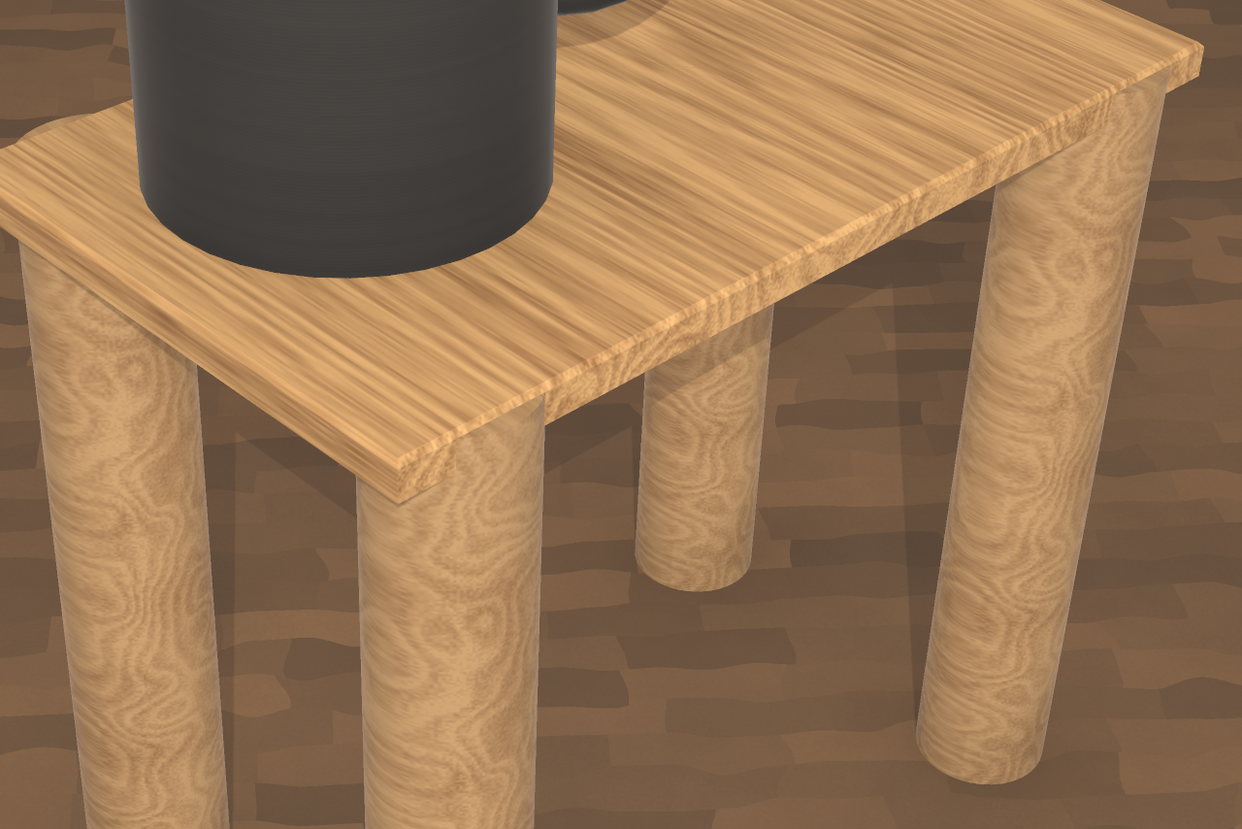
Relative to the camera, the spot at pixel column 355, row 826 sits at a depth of 21 inches.
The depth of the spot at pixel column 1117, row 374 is 26 inches.
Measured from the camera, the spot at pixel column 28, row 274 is 16 inches away.
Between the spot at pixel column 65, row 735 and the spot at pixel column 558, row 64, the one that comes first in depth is the spot at pixel column 558, row 64.
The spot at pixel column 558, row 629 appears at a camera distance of 23 inches.
